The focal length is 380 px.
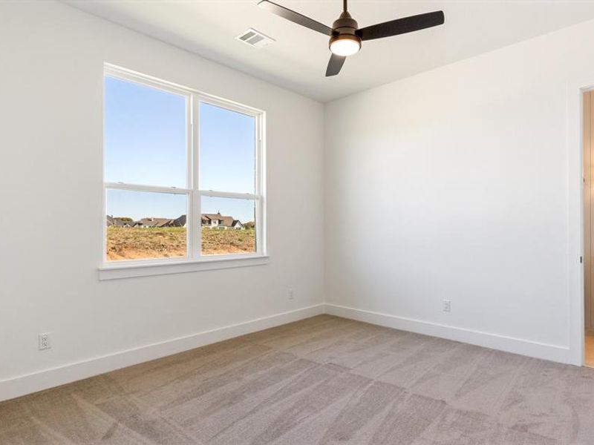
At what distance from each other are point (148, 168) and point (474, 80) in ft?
10.8

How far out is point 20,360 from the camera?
282cm

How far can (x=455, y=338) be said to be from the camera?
3817 millimetres

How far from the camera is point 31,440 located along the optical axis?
2224mm

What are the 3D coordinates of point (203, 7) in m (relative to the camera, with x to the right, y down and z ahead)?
(-0.72, -1.68, 3.01)

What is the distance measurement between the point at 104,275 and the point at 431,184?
3291 millimetres

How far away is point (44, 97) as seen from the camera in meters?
2.96

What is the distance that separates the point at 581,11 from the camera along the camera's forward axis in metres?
2.85

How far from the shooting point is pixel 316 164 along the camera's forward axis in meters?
5.15

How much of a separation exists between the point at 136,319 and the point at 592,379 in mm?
3735

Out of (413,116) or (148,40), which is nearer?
(148,40)

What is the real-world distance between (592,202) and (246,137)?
4.10 m

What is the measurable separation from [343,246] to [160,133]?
2.59 meters

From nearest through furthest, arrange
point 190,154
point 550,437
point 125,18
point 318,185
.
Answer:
1. point 550,437
2. point 125,18
3. point 190,154
4. point 318,185

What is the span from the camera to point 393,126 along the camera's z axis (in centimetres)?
442

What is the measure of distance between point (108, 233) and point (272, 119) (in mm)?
2259

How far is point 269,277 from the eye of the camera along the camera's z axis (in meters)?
4.55

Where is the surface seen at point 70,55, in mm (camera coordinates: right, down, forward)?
(-1755, -1307, 3077)

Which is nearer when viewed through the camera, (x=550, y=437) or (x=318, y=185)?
(x=550, y=437)

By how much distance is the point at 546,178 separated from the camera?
127 inches

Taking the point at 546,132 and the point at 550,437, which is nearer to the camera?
the point at 550,437

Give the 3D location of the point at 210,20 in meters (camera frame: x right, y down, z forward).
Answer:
(-0.71, -1.67, 3.19)

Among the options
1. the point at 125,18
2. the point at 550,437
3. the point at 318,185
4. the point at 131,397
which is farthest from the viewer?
the point at 318,185
